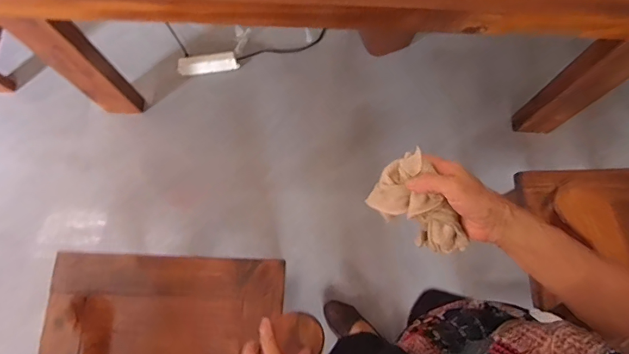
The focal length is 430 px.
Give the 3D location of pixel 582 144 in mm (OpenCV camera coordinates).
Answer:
(852, -104, 1357)

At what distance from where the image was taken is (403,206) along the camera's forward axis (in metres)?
0.49

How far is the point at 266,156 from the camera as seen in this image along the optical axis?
53.27 inches

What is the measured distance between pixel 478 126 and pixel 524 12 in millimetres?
734

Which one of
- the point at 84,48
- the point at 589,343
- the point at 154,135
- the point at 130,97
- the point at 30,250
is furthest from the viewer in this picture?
the point at 30,250

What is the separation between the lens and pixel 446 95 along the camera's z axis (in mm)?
1404

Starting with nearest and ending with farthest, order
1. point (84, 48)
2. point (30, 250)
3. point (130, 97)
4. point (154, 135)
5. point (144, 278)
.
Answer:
point (144, 278) → point (84, 48) → point (130, 97) → point (154, 135) → point (30, 250)

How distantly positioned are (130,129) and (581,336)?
1515 mm

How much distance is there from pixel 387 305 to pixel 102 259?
0.80 m

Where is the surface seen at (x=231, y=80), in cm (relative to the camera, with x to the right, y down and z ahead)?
(-26.8, -31.5, 139.4)

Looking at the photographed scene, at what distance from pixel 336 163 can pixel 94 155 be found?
89.7 centimetres

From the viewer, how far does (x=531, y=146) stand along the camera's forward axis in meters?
1.36

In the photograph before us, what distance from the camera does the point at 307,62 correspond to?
1414mm

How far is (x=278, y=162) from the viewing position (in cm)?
135.8

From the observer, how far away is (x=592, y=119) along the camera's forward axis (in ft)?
4.42

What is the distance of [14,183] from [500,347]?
71.74 inches

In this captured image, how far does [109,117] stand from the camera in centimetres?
151.3

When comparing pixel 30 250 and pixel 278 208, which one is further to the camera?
pixel 30 250

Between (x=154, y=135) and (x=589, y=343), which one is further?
(x=154, y=135)

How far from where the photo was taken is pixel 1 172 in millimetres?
1606

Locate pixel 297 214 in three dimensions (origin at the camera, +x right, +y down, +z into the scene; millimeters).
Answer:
(-52, 115, 1360)

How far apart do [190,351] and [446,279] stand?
75.5cm

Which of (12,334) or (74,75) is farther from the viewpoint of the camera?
(12,334)
